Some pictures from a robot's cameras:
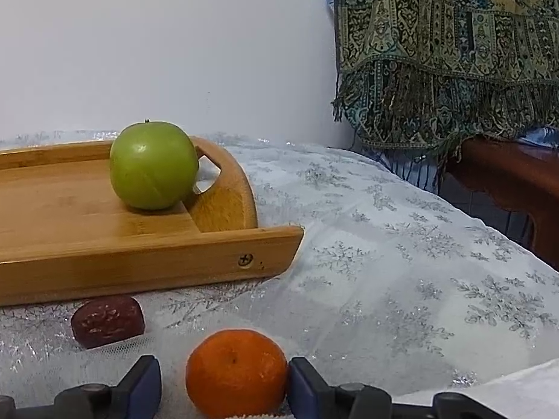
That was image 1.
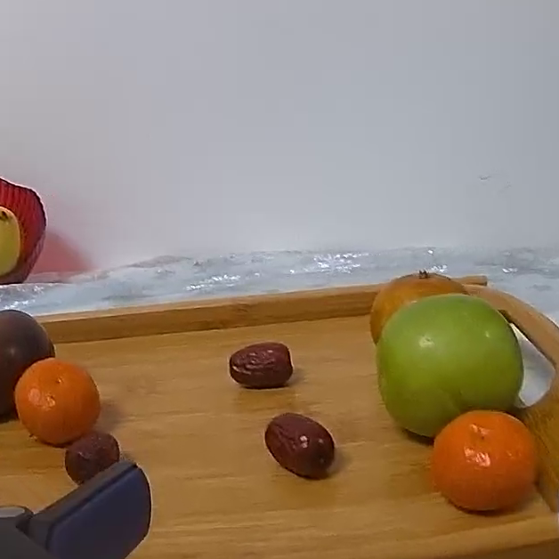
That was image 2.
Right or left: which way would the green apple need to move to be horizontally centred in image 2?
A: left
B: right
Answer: A
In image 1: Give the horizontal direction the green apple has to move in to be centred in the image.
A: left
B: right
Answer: B
